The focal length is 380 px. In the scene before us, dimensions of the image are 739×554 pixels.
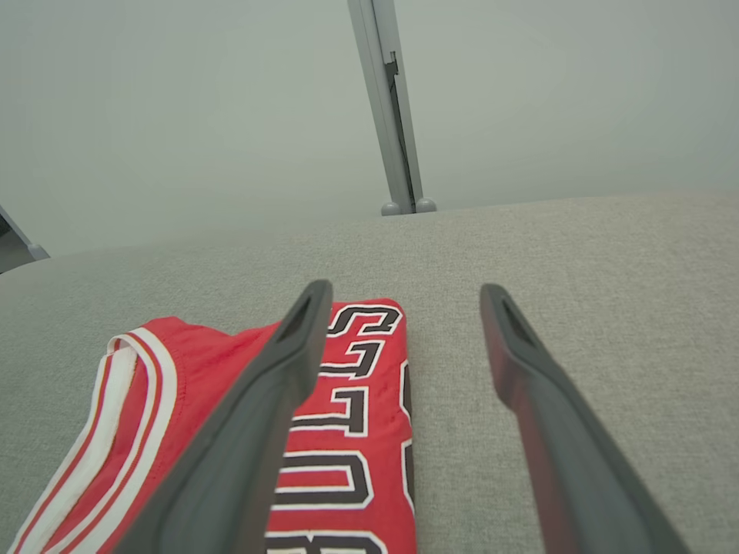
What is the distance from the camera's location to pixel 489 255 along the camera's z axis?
0.329 metres

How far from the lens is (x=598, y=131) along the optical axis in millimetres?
576

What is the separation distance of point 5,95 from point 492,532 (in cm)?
111.2

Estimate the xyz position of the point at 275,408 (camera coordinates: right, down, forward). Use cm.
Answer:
(-1.7, 2.4, 7.2)

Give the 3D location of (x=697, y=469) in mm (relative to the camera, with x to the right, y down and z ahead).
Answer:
(157, 93, 161)

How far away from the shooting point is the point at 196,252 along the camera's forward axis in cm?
47.8

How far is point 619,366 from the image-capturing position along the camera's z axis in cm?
21.2

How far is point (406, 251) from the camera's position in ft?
1.193

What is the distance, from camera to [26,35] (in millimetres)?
700

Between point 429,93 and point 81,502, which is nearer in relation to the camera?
point 81,502

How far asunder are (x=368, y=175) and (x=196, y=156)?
347 mm

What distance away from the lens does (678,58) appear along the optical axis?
488mm

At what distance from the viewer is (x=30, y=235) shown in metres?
1.041

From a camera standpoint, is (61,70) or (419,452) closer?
(419,452)

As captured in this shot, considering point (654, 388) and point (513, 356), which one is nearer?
point (513, 356)

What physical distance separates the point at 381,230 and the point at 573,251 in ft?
0.657

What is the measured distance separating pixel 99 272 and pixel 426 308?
0.432 m

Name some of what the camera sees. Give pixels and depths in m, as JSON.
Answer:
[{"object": "garment", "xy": [195, 395], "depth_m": 0.237}]
